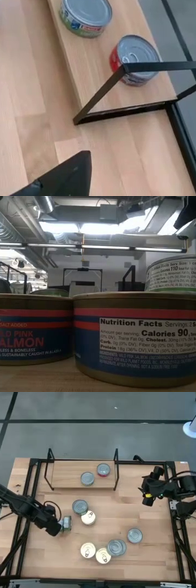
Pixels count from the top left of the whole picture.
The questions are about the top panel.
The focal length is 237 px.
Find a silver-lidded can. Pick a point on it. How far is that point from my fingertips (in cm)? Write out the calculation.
Where the fingertips would meet: at (145, 160), depth: about 10.9 cm
Silver-lidded can: at (86, 11), depth: about 38.0 cm
Forward = object depth - fingertip depth = 38.0 - 10.9 = 27.1 cm
Right of the fingertips: about -6.8 cm
Down from the fingertips: about -19.4 cm
Distance = sqrt(forward^2 + right^2 + down^2) = sqrt(27.1^2 + (-6.8)^2 + (-19.4)^2) = 34.0 cm
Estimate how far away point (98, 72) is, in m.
0.392
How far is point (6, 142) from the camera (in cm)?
33.0
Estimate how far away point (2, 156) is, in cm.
32.1
